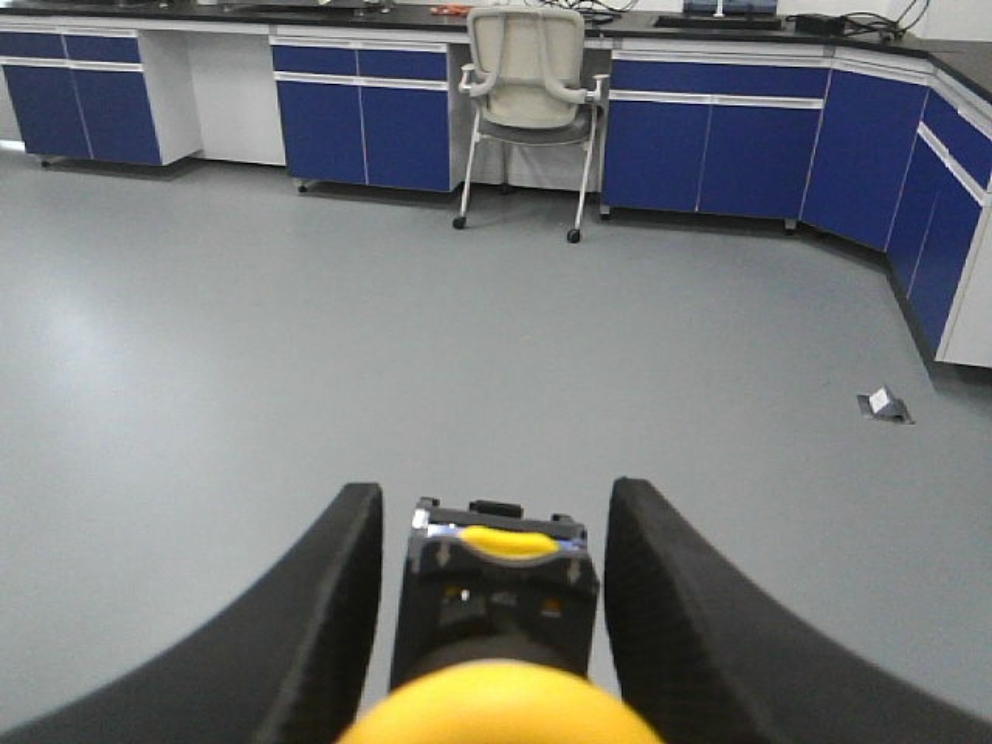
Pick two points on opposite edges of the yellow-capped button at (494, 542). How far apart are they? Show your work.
Real size ≈ 1.5 cm
Edge pixels: (460, 538), (557, 550)
Apparent size = sqrt((557 - 460)^2 + (550 - 538)^2) = 98 px
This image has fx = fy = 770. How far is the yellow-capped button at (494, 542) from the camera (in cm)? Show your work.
Depth = focal length * real size / apparent size = 770 * 1.5 / 98 = 11.8 cm
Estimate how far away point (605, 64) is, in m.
3.018
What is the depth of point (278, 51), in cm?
328.8
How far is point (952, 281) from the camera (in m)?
2.051
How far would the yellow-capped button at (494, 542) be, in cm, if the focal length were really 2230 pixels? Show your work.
Depth = focal length * real size / apparent size = 2230 * 1.5 / 98 = 34.1 cm
